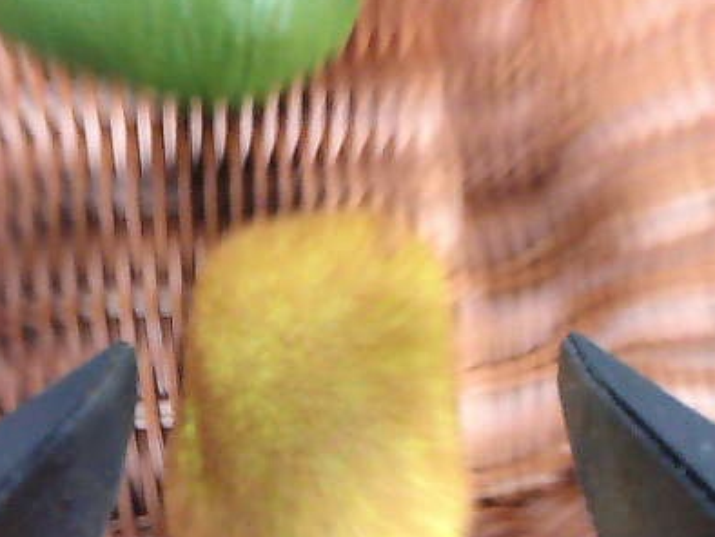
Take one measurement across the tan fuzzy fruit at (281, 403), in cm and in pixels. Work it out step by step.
Real size ≈ 5.0 cm
Opposite edges: (182, 403), (458, 403)
Size in the image = 458 - 182 = 276 px
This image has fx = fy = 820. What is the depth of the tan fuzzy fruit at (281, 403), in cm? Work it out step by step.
Depth = focal length * real size / size in the image = 820 * 5.0 / 276 = 14.9 cm
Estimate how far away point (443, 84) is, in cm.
19.6
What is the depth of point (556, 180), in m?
0.190
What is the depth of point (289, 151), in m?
0.188
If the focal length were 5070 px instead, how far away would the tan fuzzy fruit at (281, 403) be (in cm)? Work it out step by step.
Depth = focal length * real size / size in the image = 5070 * 5.0 / 276 = 91.8 cm
